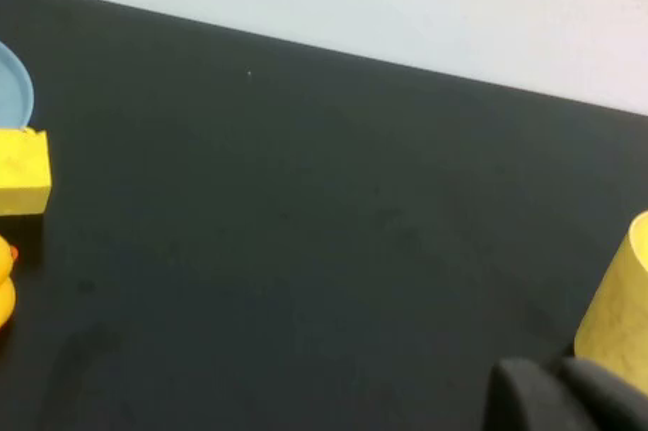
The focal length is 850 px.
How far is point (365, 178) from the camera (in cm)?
47.7
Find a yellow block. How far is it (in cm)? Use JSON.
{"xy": [14, 170], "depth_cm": 38.6}
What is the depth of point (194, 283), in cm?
39.4
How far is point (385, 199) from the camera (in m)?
0.467
